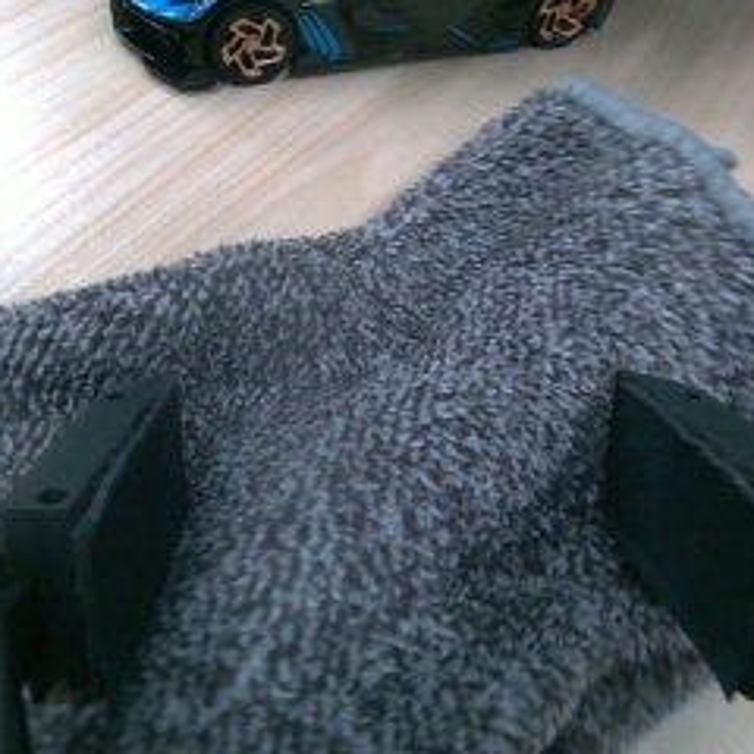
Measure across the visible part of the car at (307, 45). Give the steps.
True span ≈ 12.3 cm
Edges: (130, 45), (563, 45)
Span in the image = 563 - 130 = 433 px
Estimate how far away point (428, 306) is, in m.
0.130
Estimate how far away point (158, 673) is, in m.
0.081
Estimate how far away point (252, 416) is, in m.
0.111
